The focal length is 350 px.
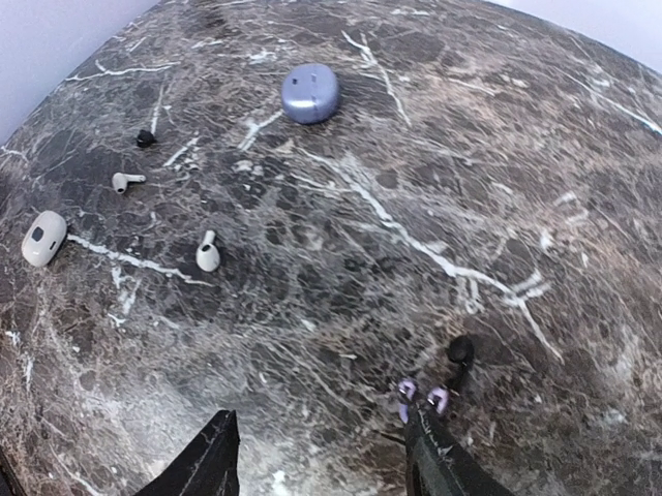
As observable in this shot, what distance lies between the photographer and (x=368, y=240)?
0.218 metres

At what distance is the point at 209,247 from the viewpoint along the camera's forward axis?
0.726 feet

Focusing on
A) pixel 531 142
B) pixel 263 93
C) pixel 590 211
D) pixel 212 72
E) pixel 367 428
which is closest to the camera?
pixel 367 428

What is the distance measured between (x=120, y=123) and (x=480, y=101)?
36.5 cm

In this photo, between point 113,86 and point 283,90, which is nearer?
point 283,90

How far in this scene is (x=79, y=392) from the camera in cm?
20.1

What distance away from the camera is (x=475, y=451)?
0.499 feet

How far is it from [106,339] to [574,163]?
372 mm

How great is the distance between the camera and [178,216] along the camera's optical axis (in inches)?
10.00

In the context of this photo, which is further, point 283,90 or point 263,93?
point 263,93

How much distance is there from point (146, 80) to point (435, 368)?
0.435 meters

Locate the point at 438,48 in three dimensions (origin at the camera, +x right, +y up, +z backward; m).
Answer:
(0.117, 0.201, -0.302)

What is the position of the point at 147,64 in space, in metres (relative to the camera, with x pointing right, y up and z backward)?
(-0.232, 0.247, -0.391)

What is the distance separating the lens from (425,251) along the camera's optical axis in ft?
0.685

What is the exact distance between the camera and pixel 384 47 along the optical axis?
0.313 metres

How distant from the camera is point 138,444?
180 mm

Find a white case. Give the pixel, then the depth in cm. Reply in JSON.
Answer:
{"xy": [43, 238], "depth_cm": 24.8}

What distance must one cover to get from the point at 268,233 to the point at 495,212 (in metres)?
0.151
